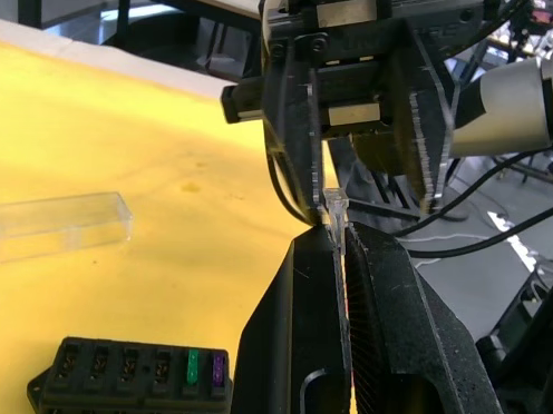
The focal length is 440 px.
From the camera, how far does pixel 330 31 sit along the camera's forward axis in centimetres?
13.7

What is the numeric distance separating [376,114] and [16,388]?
23.0cm

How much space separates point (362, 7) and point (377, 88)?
26mm

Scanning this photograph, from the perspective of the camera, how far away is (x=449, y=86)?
4.71 inches

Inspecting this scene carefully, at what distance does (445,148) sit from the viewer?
105 millimetres

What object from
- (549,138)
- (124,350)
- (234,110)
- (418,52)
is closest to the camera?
(418,52)

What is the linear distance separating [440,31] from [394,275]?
97 mm

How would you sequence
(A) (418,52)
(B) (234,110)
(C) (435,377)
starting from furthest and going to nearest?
(B) (234,110), (A) (418,52), (C) (435,377)

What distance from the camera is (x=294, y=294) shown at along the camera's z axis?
70 millimetres

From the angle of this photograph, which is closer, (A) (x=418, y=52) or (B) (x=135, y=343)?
(A) (x=418, y=52)

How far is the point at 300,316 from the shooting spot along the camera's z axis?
2.58 inches

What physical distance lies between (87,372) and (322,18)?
0.640 ft

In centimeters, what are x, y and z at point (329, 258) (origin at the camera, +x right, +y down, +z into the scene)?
(0.9, 0.9, 7.6)

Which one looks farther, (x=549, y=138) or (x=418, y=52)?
(x=549, y=138)

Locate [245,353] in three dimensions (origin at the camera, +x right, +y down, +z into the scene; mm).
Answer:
(-4, 21, 63)

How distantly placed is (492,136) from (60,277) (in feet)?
1.052

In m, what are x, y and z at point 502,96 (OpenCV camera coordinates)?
(0.165, -0.081, 0.311)

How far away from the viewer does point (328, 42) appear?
0.452ft

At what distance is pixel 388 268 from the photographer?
72 millimetres

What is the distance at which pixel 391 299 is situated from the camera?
0.066m

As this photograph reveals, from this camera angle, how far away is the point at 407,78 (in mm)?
121

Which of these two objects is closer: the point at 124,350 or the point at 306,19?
the point at 306,19
